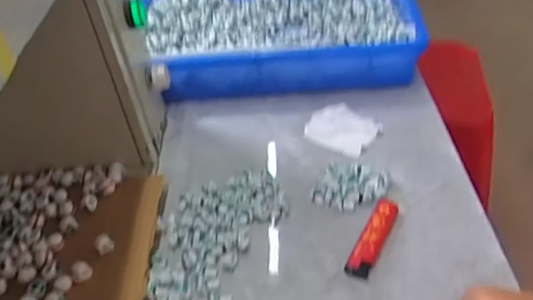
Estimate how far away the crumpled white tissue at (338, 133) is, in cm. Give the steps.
Opposite edges: (313, 112), (369, 144)
Physical span ≈ 6.7 cm
Span in pixels = √((369 - 313)² + (144 - 112)²) = 64 px
Focal length ≈ 510 px
Distance = focal length · physical span / span in pixels = 510 · 6.7 / 64 = 53.4 cm
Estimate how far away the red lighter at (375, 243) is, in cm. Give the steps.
Opposite edges: (392, 201), (353, 275)
Physical span ≈ 6.9 cm
Span in pixels = √((392 - 353)² + (275 - 201)²) = 84 px
Distance = focal length · physical span / span in pixels = 510 · 6.9 / 84 = 41.9 cm
